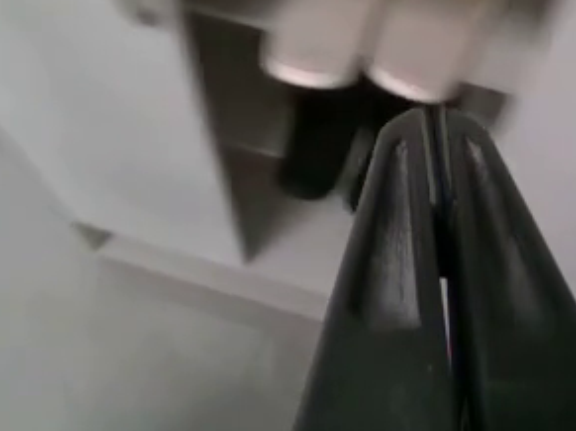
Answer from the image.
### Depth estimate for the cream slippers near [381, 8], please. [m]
Around 0.564 metres.

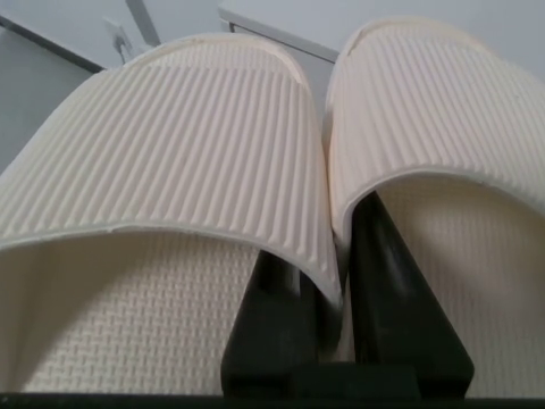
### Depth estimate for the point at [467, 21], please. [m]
Around 0.298 metres.

